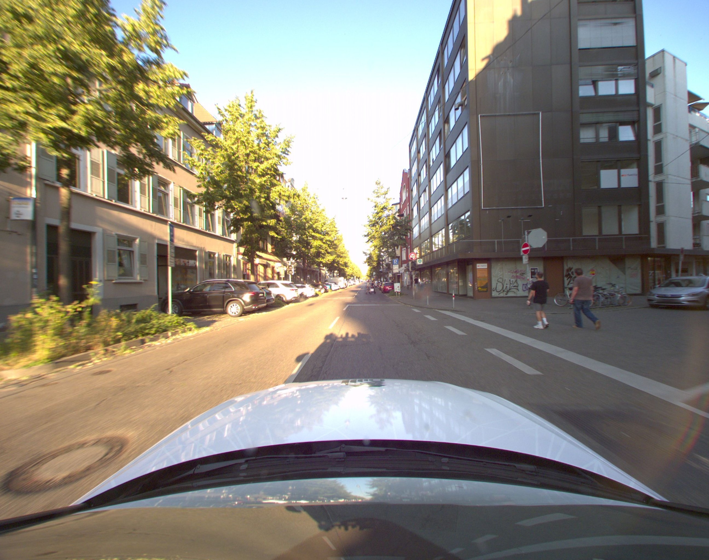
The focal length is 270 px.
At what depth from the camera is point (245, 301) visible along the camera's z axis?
12433mm

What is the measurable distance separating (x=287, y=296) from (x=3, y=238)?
500 inches

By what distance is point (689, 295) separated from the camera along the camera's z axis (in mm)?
11384

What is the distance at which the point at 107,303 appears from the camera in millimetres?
12760

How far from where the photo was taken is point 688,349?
5.35 meters

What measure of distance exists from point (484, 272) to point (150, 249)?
68.4ft

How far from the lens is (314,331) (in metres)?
8.09

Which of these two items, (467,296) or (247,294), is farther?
(467,296)

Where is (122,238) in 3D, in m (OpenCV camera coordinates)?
(-12.34, -2.04, 13.81)

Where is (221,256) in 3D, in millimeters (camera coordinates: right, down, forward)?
(-11899, -1830, 22875)

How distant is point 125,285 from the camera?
13.7 meters

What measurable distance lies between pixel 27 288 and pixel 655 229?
36777mm

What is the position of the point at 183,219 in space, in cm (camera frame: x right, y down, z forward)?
(-1202, -399, 1814)

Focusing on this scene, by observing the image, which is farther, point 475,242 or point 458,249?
point 458,249

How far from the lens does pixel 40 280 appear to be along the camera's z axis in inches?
400

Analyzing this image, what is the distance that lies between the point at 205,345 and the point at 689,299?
733 inches

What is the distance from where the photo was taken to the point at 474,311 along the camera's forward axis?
13.0m

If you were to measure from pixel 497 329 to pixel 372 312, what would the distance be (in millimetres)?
6194

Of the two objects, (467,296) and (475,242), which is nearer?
(475,242)

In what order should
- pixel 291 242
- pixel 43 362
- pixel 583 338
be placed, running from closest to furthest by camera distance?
pixel 43 362
pixel 583 338
pixel 291 242

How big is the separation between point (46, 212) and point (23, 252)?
179cm

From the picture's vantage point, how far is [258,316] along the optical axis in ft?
41.3

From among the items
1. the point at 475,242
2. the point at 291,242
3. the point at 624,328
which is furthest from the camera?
the point at 291,242
